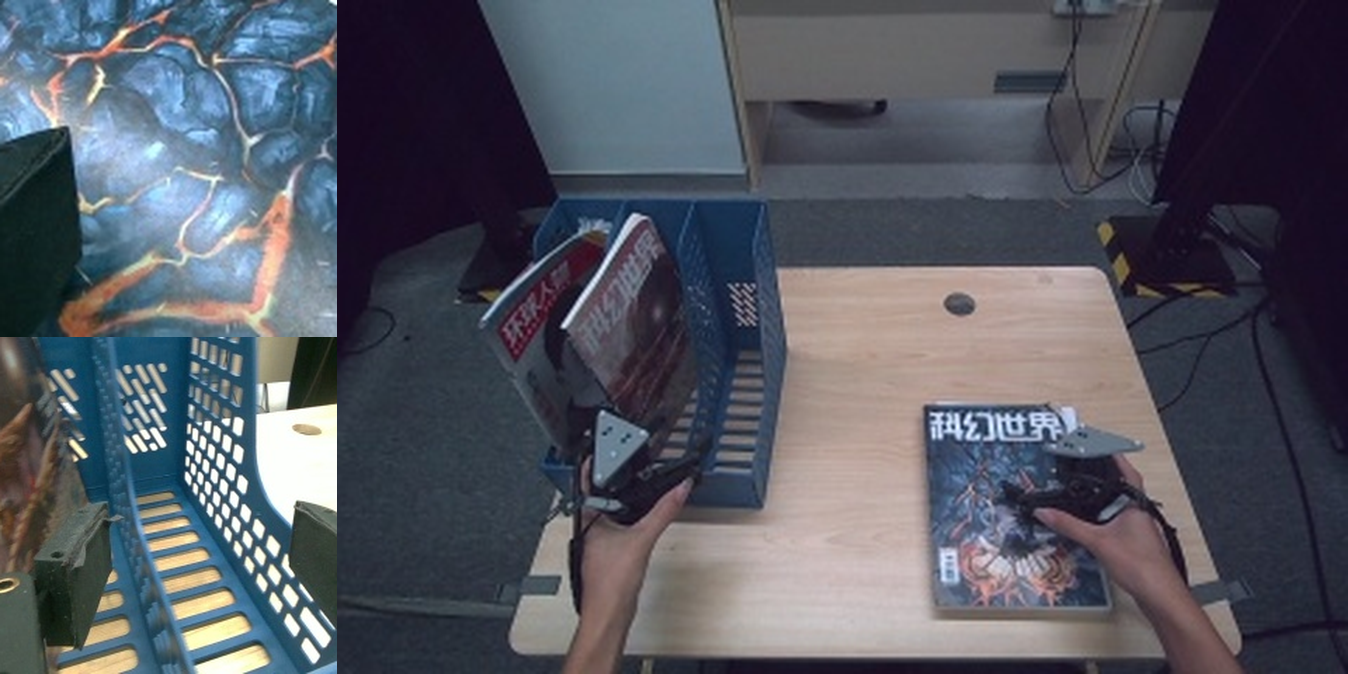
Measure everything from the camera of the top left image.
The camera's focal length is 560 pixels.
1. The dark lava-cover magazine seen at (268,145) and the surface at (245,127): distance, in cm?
0.6 cm or so.
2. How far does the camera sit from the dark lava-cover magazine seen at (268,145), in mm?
About 108 mm.
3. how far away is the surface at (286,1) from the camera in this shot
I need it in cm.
The depth is 12.4 cm.
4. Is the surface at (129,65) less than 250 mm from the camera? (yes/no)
yes
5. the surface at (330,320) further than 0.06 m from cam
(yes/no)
yes
